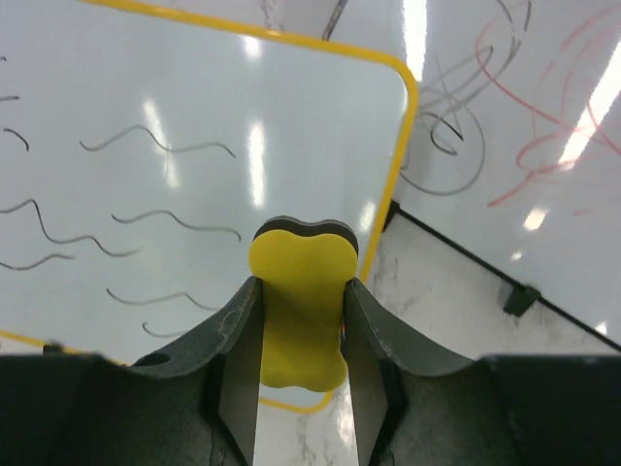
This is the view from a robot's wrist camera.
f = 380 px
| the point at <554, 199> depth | 313 mm |
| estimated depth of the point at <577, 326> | 363 mm |
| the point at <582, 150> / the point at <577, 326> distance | 175 mm |
